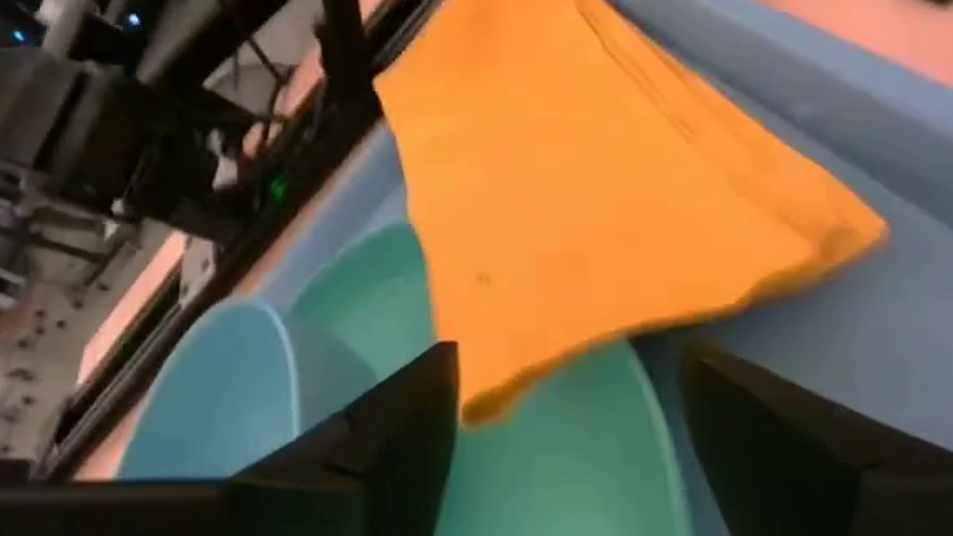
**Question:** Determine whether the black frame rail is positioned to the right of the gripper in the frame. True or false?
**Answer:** False

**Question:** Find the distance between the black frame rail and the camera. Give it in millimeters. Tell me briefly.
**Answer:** 361 mm, roughly.

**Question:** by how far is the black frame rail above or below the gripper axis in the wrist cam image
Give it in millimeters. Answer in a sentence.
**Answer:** Nudge it 26 mm up.

